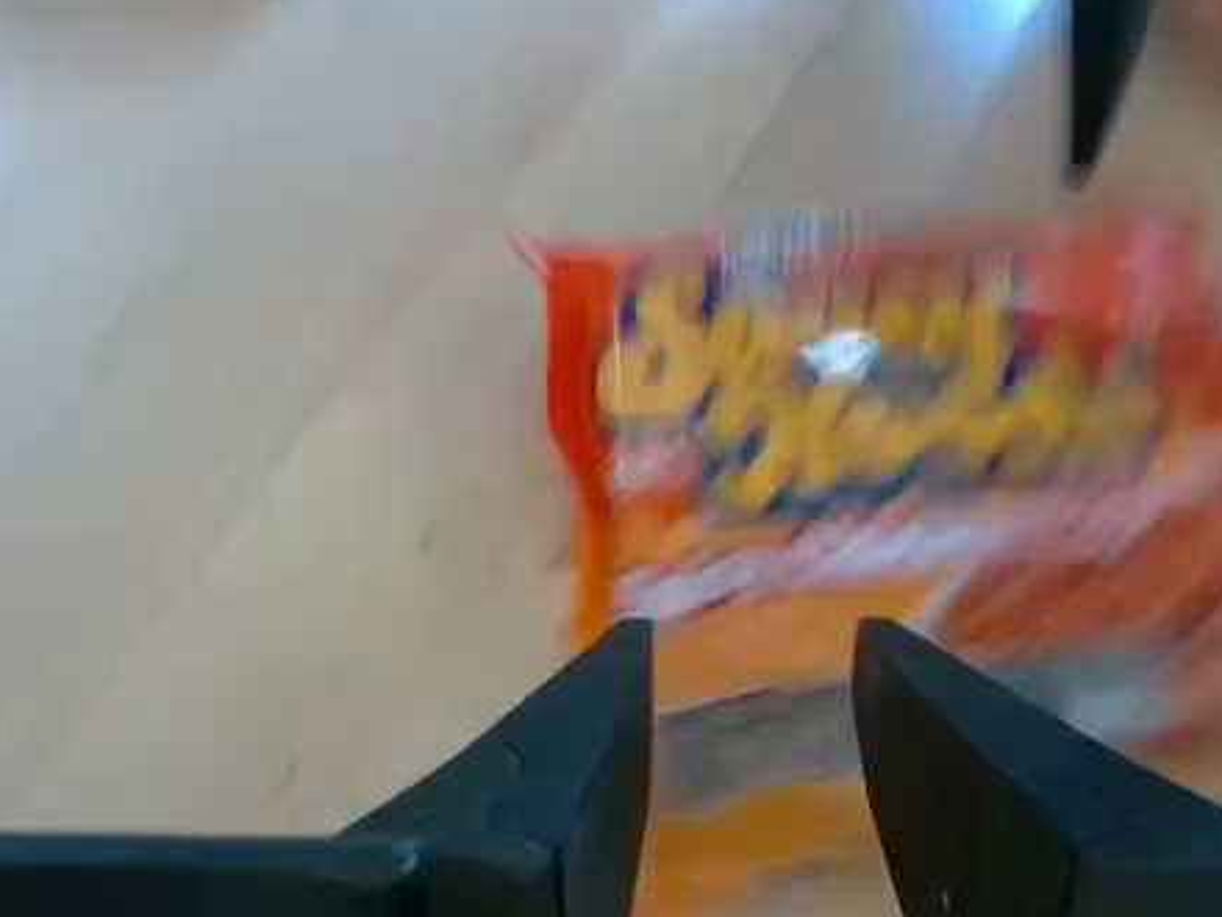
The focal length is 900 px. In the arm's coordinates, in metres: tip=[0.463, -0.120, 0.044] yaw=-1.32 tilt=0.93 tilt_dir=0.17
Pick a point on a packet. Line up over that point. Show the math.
Packet: at (940, 426)
Where the gripper would land: (700, 756)
Gap right in the picture ~ 0.037 m
Gap up in the picture ~ 0.049 m
Picture right, in the arm's axes = (cos(yaw), sin(yaw)) = (cos(-1.32), sin(-1.32)) = (0.248, -0.969)
Picture up, in the arm's axes = (-sin(yaw), cos(yaw)) = (0.969, 0.248)
Move = gap right * picture right + gap up * picture up = 0.037 * (0.248, -0.969) + 0.049 * (0.969, 0.248) = (0.057, -0.024) m
New position = tip + move = (0.463, -0.120) + (0.057, -0.024) = (0.520, -0.144) m
Length of the move = sqrt(0.057**2 + (-0.024)**2) = 0.062 m
Lined up before the move (within 0.02 m)? 0.062 >= 0.02, so no
